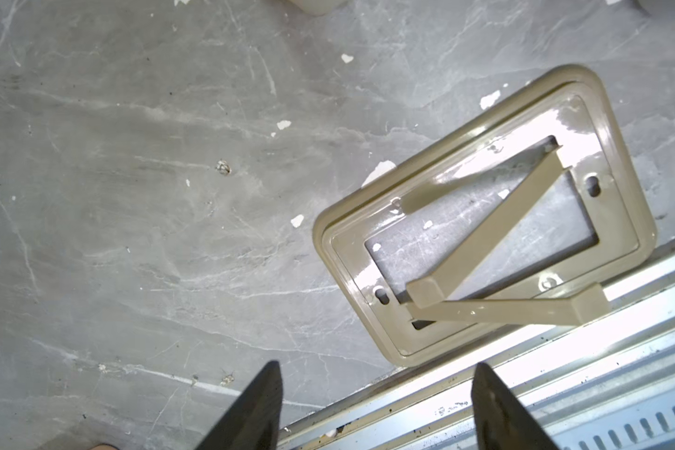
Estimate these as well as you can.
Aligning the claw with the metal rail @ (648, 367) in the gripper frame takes 18.9cm right and 10.1cm down.
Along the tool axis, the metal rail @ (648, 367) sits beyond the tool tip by 7.9cm.
